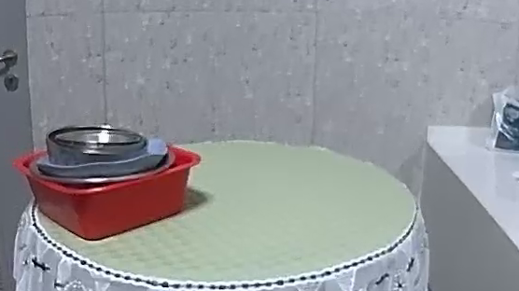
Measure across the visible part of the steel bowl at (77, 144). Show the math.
Actual size ≈ 13.8 cm
Edge pixels: (47, 145), (146, 142)
Apparent size = √((146 - 47)² + (145 - 142)²) = 99 px
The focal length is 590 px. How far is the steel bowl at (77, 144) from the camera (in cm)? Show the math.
Depth = focal length · actual size / apparent size = 590 · 13.8 / 99 = 82.2 cm
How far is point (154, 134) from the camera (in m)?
1.67
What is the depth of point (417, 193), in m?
1.61
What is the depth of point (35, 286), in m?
0.76
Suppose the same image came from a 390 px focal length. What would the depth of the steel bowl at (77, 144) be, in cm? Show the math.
Depth = focal length · actual size / apparent size = 390 · 13.8 / 99 = 54.4 cm
